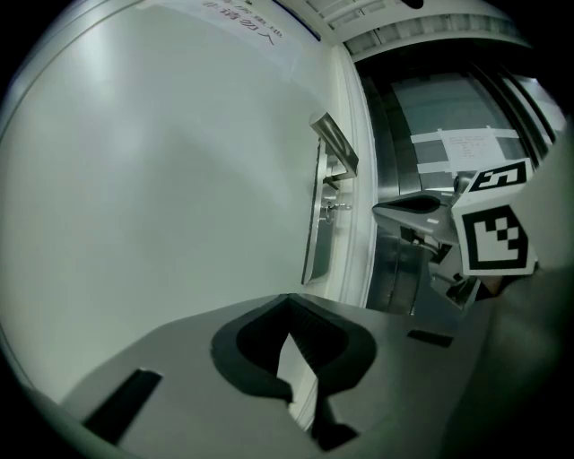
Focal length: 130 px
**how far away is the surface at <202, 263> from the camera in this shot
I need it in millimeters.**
Estimated at 114 millimeters.

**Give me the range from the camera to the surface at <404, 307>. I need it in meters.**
It's about 0.416 meters away.

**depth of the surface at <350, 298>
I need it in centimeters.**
Depth: 26.3 centimeters.

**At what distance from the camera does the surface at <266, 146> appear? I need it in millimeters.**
It's about 157 millimeters away.

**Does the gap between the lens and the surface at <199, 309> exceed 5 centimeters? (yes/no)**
yes

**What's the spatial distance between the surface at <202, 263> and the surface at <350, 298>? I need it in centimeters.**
The distance is about 29.1 centimeters.

